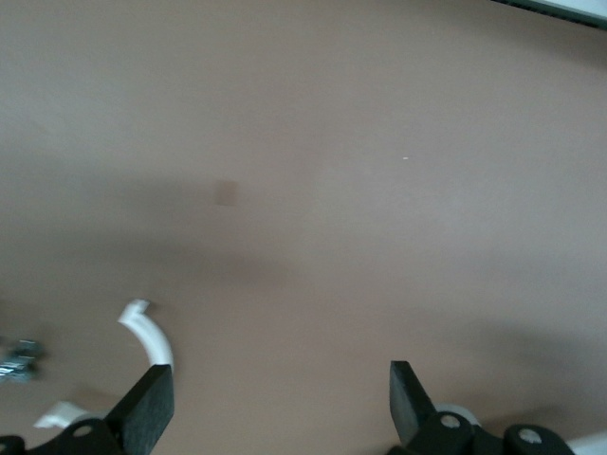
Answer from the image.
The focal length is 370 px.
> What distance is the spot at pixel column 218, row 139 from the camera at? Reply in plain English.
Judging by eye, the spot at pixel column 218, row 139 is 0.431 m from the camera.
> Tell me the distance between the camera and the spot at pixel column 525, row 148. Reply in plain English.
The spot at pixel column 525, row 148 lies at roughly 0.443 m from the camera.
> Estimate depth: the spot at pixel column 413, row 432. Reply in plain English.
Relative to the camera, the spot at pixel column 413, row 432 sits at a depth of 0.114 m.
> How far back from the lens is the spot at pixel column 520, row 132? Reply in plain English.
The estimated depth of the spot at pixel column 520, row 132 from the camera is 0.441 m.
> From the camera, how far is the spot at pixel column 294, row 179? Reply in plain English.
Measured from the camera, the spot at pixel column 294, row 179 is 0.440 m away.
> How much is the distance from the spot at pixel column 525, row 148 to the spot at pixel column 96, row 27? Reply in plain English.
Going straight from the spot at pixel column 525, row 148 to the spot at pixel column 96, row 27 covers 0.521 m.
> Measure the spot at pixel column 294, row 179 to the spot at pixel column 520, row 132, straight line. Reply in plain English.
The actual distance between the spot at pixel column 294, row 179 and the spot at pixel column 520, row 132 is close to 0.279 m.
